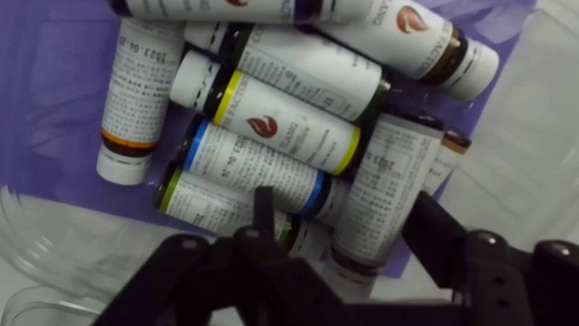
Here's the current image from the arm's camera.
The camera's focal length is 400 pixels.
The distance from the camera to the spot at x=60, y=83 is 17.1 cm.
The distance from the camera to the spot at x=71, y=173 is 18.9 cm.
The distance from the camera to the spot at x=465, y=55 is 15.0 cm.
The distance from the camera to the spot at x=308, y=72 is 14.3 cm.
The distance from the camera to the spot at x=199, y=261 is 10.9 cm.
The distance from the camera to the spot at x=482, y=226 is 21.0 cm.
